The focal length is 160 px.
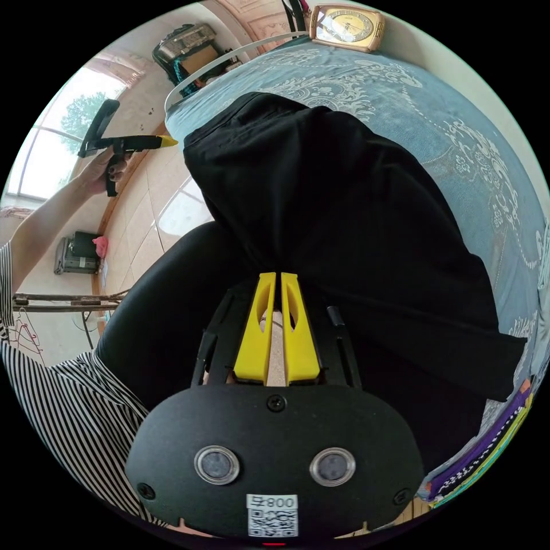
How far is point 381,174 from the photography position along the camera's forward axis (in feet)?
0.541

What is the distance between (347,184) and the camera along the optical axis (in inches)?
7.47

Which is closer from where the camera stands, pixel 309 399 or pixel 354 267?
pixel 309 399

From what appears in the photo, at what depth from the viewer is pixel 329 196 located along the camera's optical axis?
20.2cm

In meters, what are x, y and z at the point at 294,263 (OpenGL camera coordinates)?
(0.024, 0.025, -0.231)

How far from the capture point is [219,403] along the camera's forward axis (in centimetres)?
4.2

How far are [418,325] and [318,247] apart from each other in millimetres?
182

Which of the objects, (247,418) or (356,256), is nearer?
(247,418)

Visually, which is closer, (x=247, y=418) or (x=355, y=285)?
(x=247, y=418)

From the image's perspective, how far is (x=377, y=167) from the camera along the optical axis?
0.165 metres

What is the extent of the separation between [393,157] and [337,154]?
0.265ft

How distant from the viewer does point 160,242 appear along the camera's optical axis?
4.648ft

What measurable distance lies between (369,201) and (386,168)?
0.190ft

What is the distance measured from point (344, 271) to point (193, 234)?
0.840 feet

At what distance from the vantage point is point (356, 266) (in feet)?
0.651

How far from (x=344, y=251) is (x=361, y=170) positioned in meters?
0.121

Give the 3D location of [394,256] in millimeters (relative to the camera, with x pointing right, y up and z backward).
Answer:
(154, 32, -179)

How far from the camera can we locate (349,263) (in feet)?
0.659

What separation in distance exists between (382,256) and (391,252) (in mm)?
14

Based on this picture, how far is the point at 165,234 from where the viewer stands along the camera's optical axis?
1403mm

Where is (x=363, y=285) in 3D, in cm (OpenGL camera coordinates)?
(11.4, -0.6, -19.8)
